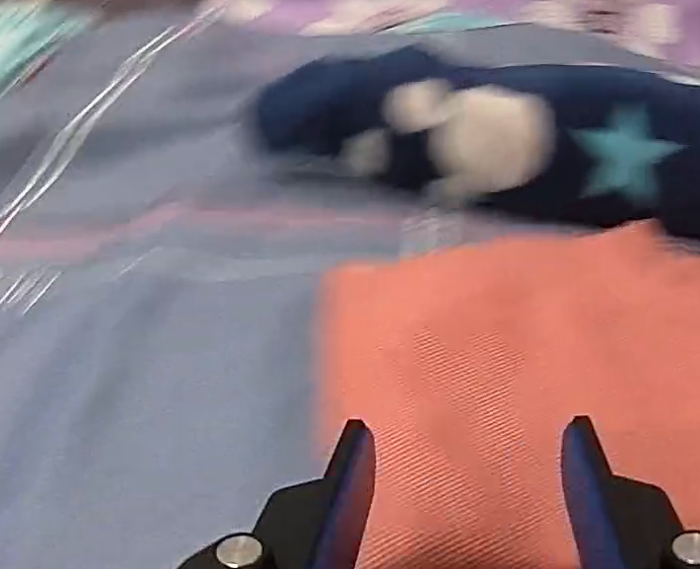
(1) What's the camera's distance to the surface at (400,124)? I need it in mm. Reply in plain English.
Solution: In camera coordinates, the surface at (400,124) has a depth of 345 millimetres.
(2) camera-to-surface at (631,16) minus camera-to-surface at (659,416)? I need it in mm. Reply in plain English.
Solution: The camera's distance to the surface at (631,16) is greater than its distance to the surface at (659,416) by 601 millimetres.
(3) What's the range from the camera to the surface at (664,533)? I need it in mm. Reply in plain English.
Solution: The camera sees the surface at (664,533) at a depth of 76 millimetres.
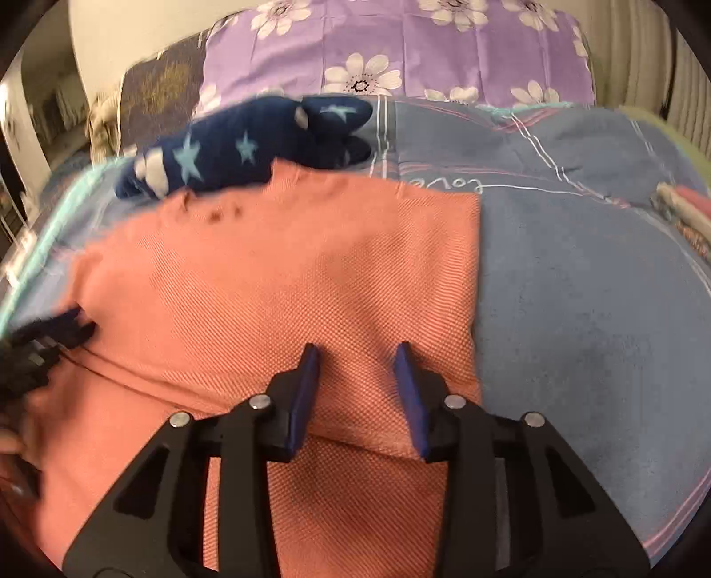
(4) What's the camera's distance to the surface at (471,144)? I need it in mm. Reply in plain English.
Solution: In camera coordinates, the surface at (471,144) has a depth of 408 millimetres.
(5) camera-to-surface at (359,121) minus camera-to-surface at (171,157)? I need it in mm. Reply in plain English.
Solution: The camera's distance to the surface at (359,121) is greater than its distance to the surface at (171,157) by 56 millimetres.
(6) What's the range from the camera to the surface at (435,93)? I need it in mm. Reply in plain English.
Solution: The camera sees the surface at (435,93) at a depth of 626 millimetres.
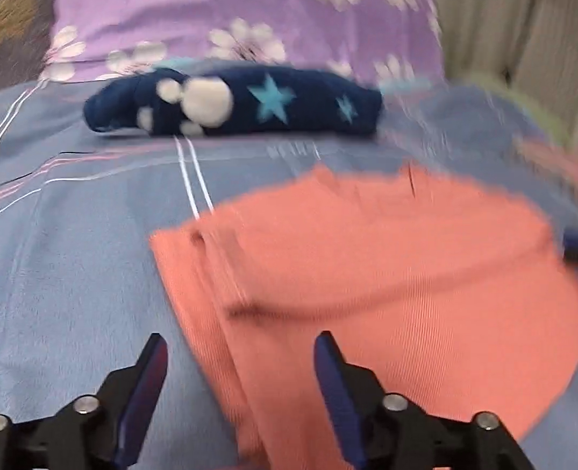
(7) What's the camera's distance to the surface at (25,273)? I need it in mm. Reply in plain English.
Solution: In camera coordinates, the surface at (25,273) has a depth of 180 millimetres.
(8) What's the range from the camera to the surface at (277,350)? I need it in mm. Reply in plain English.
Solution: The camera sees the surface at (277,350) at a depth of 161 millimetres.
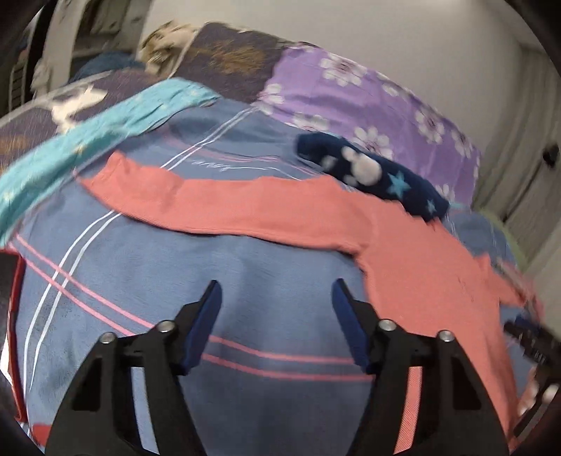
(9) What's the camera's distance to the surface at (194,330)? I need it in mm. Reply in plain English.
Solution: In camera coordinates, the surface at (194,330) has a depth of 74 millimetres.
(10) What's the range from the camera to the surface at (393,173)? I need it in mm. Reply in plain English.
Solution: The camera sees the surface at (393,173) at a depth of 393 millimetres.
